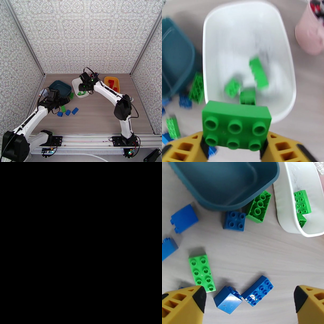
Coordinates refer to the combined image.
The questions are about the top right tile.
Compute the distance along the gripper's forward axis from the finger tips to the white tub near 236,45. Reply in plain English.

Something like 210 mm.

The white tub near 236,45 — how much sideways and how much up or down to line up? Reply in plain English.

Slide 1 mm to the left and 43 mm up.

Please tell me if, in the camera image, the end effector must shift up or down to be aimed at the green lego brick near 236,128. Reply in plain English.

I'd say up.

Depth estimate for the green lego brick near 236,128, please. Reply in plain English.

The green lego brick near 236,128 sits about 70 mm away.

